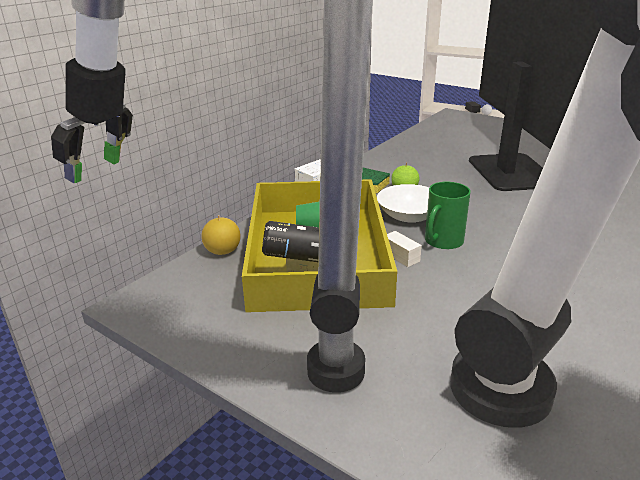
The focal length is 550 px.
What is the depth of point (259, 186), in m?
1.23
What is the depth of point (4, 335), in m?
2.33
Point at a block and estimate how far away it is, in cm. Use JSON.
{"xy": [404, 249], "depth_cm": 106.5}
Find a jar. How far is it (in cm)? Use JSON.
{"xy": [291, 241], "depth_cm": 95.3}
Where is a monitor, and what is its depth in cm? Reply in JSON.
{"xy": [537, 78], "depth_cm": 128.5}
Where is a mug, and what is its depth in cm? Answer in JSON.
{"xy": [447, 215], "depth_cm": 109.4}
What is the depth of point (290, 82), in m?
1.75
